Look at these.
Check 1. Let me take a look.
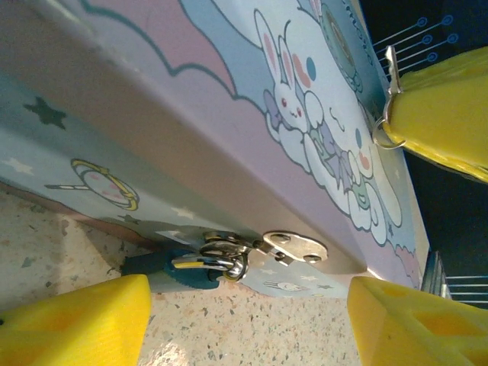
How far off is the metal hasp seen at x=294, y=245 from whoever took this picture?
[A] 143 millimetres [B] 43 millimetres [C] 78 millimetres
[C] 78 millimetres

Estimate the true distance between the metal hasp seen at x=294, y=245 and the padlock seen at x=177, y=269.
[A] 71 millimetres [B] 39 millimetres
[B] 39 millimetres

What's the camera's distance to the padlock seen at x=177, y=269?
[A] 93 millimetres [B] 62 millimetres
[A] 93 millimetres

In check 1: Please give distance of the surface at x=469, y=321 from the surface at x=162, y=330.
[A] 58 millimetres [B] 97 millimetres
[B] 97 millimetres

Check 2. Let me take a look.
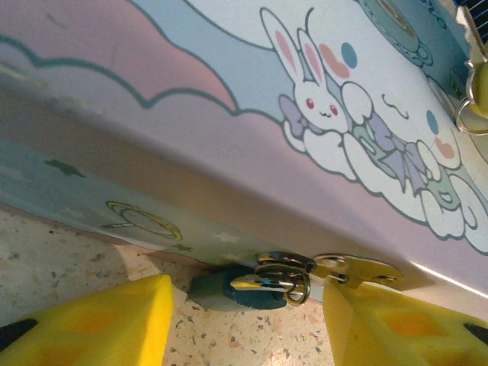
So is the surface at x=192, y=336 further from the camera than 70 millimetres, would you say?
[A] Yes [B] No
[A] Yes

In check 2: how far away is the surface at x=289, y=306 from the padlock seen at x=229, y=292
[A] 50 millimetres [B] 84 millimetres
[A] 50 millimetres

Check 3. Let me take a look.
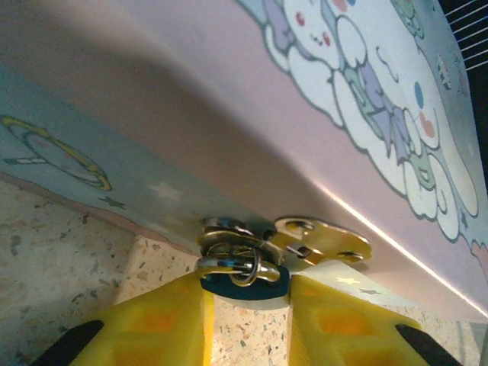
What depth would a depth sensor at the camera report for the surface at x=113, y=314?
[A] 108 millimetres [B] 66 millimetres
[B] 66 millimetres

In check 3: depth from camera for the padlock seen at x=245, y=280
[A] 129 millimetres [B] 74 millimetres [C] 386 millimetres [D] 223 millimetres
[B] 74 millimetres

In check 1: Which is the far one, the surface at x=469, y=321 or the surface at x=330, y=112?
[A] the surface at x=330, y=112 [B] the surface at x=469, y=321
[A] the surface at x=330, y=112

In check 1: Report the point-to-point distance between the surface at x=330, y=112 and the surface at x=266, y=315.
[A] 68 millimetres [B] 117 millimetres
[B] 117 millimetres

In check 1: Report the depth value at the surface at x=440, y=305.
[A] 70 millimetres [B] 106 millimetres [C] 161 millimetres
[A] 70 millimetres

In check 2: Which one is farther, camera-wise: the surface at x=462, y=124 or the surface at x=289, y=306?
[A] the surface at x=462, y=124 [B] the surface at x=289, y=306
[B] the surface at x=289, y=306

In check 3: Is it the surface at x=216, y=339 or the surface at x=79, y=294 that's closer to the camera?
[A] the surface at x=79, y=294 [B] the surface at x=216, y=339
[A] the surface at x=79, y=294

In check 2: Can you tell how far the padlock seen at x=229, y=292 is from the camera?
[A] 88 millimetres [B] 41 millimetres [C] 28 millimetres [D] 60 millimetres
[A] 88 millimetres

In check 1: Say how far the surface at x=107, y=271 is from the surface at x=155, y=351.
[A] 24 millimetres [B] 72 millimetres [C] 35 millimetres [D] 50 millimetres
[C] 35 millimetres

